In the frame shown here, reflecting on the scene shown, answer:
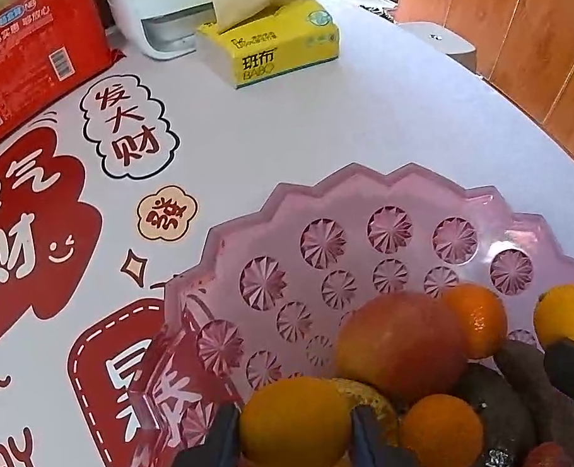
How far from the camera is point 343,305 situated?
0.23m

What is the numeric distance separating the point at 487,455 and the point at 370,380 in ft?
0.24

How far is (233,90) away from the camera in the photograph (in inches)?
15.72

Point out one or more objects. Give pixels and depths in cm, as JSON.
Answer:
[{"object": "orange", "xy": [294, 428], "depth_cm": 9.7}, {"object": "pink fruit tray", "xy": [417, 189], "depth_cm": 23.0}]

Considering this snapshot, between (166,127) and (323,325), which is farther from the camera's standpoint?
(166,127)

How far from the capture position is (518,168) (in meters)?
0.34

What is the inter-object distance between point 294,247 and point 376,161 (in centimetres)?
15.4

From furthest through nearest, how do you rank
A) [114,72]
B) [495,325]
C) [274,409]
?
[114,72] > [495,325] > [274,409]

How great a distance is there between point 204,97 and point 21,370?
31.2 centimetres

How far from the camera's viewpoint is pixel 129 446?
196 millimetres

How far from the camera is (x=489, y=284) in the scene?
0.740ft

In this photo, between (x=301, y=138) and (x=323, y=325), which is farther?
(x=301, y=138)

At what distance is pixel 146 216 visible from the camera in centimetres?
29.8

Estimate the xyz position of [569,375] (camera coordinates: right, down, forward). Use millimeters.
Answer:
(96, 42, 99)

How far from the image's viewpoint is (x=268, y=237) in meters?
0.21

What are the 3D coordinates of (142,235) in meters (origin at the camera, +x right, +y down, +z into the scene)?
(-0.112, -0.002, 0.288)

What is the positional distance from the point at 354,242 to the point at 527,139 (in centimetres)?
29.5

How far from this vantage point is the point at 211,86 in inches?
15.98
